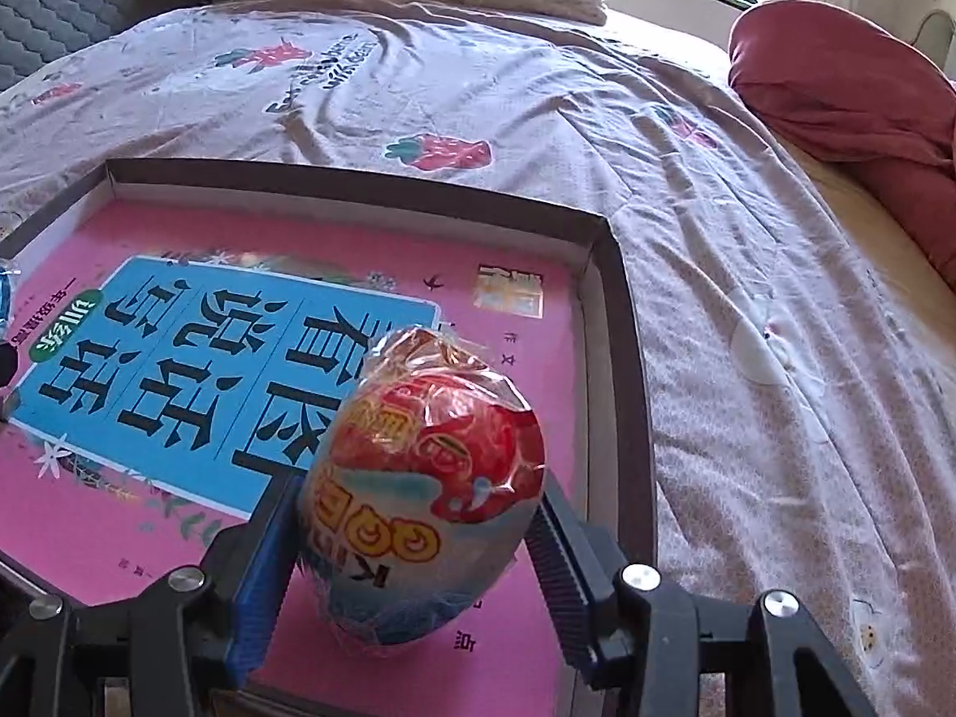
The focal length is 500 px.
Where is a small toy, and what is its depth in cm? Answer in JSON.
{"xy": [421, 490], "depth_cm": 8.7}
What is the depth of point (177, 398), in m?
0.171
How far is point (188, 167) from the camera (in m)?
0.256
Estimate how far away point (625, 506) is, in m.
0.134
